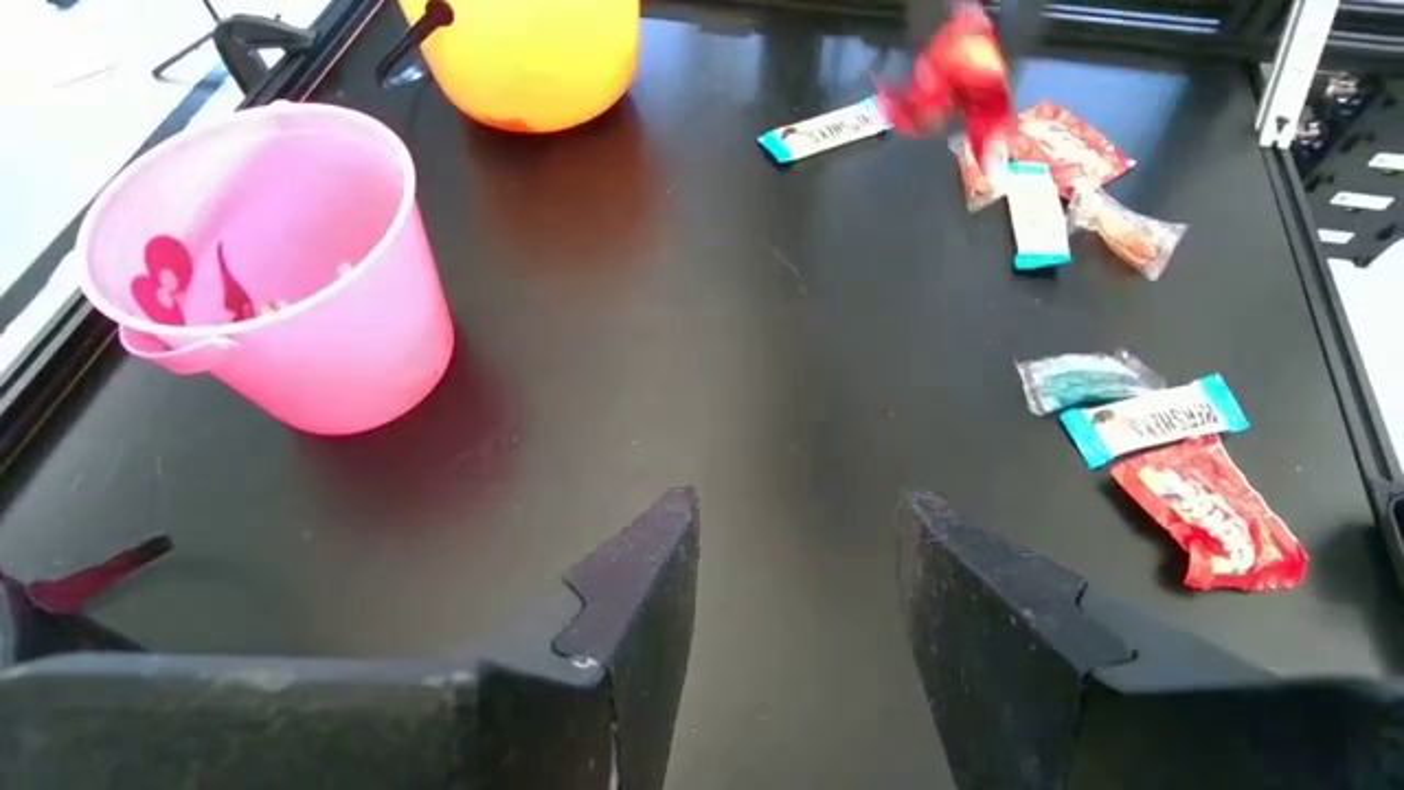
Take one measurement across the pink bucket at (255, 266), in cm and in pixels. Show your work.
Actual span ≈ 15.8 cm
Edges: (220, 121), (295, 426)
Span in pixels = sqrt((295 - 220)^2 + (426 - 121)^2) = 314 px
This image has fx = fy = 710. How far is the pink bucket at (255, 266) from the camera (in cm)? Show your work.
Distance from the camera = focal length * actual span / span in pixels = 710 * 15.8 / 314 = 35.7 cm
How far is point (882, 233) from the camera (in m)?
0.466
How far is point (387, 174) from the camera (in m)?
0.362
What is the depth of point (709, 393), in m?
0.403
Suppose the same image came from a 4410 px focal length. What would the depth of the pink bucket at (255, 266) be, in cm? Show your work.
Distance from the camera = focal length * actual span / span in pixels = 4410 * 15.8 / 314 = 221.9 cm
